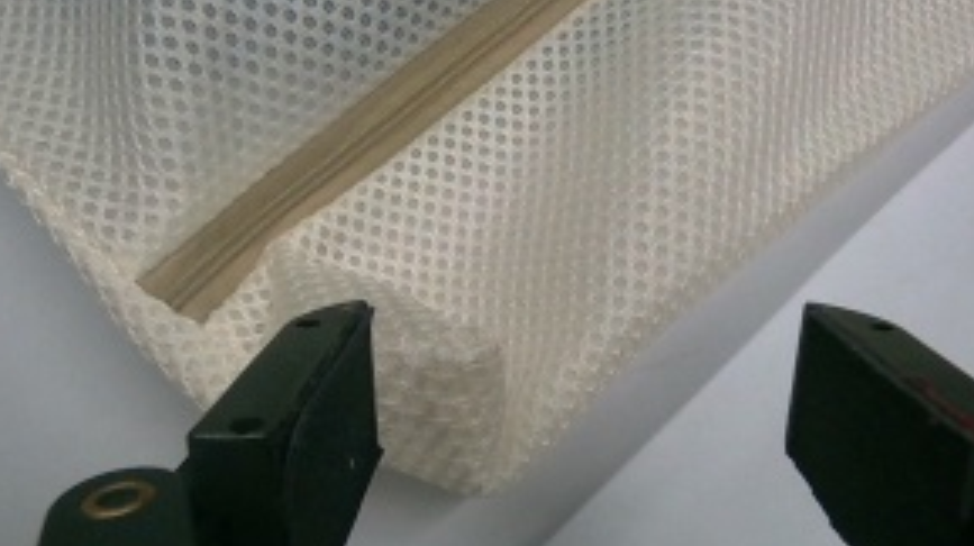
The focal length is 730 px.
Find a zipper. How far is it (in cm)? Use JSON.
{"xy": [392, 102], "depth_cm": 16.8}
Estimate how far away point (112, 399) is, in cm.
15.3
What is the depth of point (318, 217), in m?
0.160
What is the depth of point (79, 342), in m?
0.158
